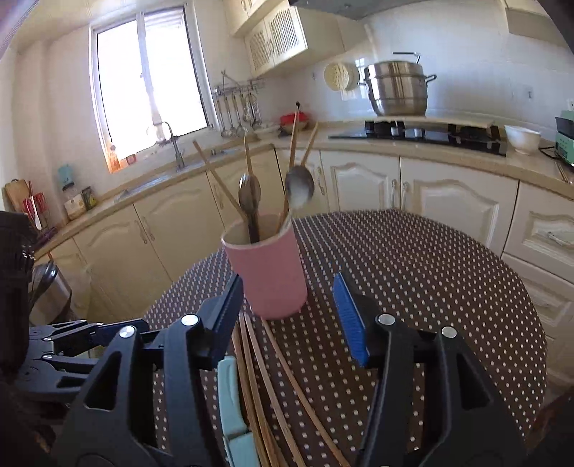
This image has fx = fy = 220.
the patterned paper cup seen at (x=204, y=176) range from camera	patterned paper cup not visible
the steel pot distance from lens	69.6 centimeters
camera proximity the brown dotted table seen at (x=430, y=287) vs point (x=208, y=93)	the brown dotted table seen at (x=430, y=287)
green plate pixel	not in this picture
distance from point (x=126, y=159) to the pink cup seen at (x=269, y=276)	164.8 centimeters
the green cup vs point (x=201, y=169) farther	no green cup in this image
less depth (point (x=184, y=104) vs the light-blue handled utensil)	the light-blue handled utensil
